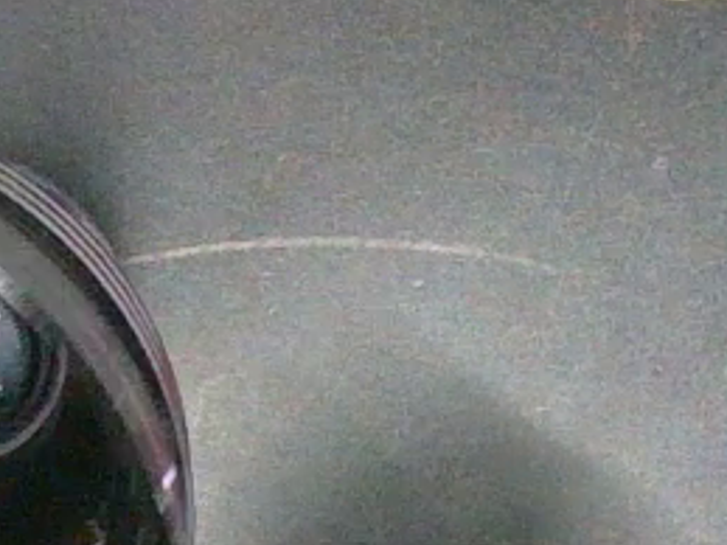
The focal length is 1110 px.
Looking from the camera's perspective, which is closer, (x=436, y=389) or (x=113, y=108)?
(x=113, y=108)

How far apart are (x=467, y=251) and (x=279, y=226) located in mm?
38

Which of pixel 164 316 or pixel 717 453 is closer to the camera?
pixel 164 316

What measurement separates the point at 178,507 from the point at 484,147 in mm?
139

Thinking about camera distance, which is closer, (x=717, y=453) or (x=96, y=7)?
(x=96, y=7)

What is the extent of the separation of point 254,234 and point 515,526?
0.270 ft

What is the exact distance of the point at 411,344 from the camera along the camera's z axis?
229mm

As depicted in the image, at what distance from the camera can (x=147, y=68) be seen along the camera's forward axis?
21.1cm

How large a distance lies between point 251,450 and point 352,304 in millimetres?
37

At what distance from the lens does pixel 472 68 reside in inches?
8.73

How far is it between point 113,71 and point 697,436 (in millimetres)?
140

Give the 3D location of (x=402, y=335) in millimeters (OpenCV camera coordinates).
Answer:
(7, 13, 229)

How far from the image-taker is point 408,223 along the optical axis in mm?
225

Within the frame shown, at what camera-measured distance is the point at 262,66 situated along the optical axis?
8.46 inches

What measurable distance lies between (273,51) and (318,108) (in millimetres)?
14

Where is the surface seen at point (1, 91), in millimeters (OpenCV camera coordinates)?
(-71, -36, 207)

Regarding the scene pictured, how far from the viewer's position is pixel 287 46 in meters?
0.215

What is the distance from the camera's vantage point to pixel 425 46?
219mm

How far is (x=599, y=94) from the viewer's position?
0.743ft

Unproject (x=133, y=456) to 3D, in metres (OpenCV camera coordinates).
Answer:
(-0.021, 0.017, 0.099)

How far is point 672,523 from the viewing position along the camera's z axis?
9.64 inches
